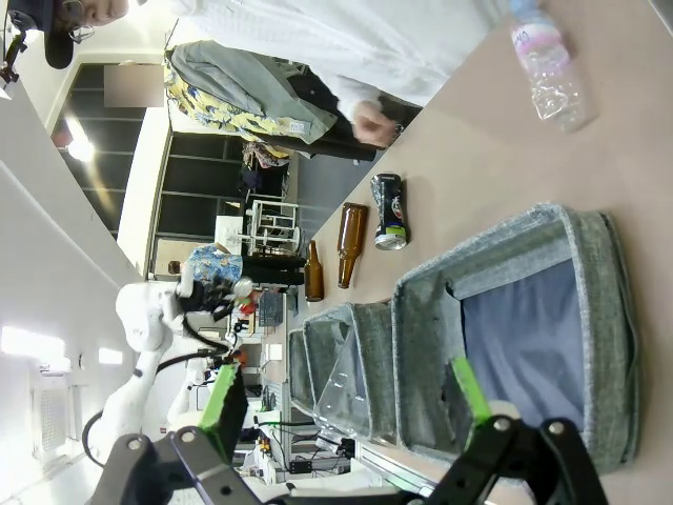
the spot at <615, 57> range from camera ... 24 cm
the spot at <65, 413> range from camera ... 247 cm
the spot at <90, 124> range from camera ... 455 cm
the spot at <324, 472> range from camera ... 220 cm
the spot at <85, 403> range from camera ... 294 cm
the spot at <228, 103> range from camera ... 123 cm
